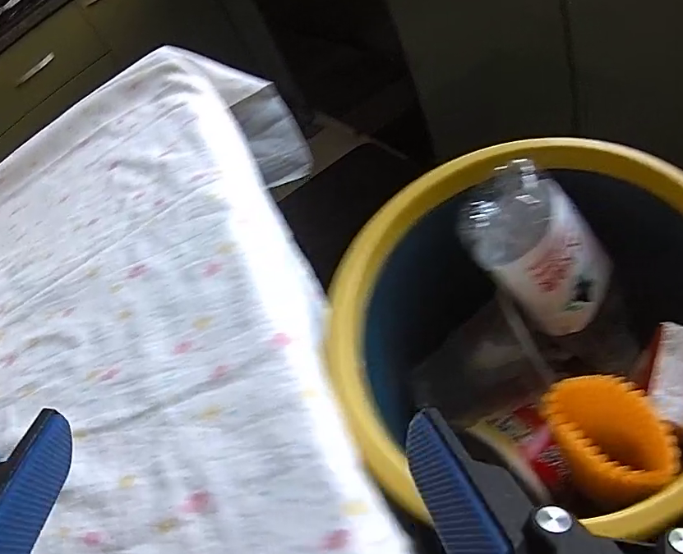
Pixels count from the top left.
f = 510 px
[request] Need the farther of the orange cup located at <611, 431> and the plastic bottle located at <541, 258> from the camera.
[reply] The plastic bottle sits farther back.
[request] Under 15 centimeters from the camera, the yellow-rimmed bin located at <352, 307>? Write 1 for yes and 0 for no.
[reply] 0
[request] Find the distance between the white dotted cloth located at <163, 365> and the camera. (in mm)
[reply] It's roughly 214 millimeters from the lens.
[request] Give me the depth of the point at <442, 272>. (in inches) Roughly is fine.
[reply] Around 13 inches.
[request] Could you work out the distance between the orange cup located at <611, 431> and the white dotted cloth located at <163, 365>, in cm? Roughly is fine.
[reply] That's roughly 20 centimeters.
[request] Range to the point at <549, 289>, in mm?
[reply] Maybe 270 millimeters.
